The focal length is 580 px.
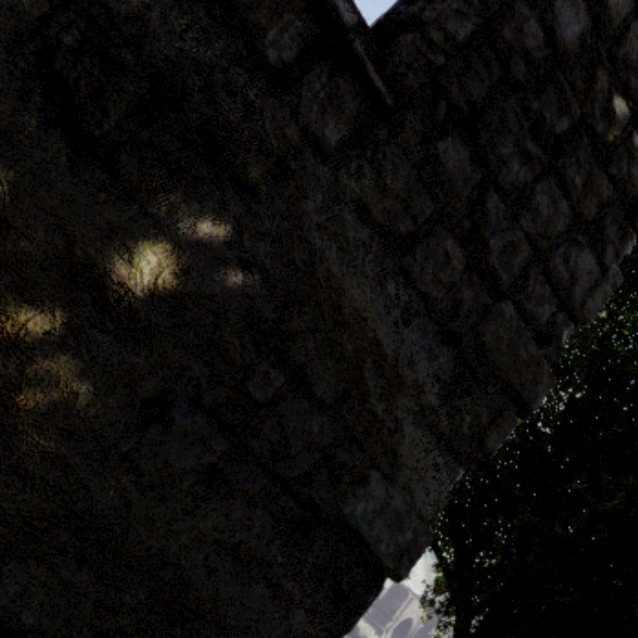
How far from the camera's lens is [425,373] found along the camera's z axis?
3268 mm

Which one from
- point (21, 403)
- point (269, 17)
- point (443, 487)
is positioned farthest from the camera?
point (443, 487)

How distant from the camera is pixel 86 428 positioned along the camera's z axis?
2.36 m

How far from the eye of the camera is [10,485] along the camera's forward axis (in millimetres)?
2219

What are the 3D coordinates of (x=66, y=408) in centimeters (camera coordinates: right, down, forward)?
(-102, 37, 232)

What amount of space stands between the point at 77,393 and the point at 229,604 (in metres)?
1.27

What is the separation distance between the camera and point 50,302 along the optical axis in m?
2.29

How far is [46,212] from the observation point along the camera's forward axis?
2.28 meters

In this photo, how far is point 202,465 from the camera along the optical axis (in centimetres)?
263

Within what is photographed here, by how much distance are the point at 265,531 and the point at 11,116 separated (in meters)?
2.08

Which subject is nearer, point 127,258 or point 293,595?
point 127,258

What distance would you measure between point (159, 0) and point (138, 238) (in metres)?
0.94

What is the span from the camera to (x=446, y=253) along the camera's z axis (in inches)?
130

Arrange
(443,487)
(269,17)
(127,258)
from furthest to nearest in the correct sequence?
(443,487)
(269,17)
(127,258)

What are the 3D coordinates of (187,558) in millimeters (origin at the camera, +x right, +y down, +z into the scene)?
(-614, 1121, 2597)

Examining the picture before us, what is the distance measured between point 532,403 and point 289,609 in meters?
1.95

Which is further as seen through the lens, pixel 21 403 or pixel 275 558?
pixel 275 558

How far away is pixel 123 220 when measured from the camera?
2422 millimetres

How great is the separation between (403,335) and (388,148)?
0.95 meters

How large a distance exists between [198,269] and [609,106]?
9.64ft

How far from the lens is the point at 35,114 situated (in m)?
2.26

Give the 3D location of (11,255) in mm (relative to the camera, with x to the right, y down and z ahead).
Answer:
(-1155, -229, 2218)

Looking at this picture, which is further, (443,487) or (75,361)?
(443,487)
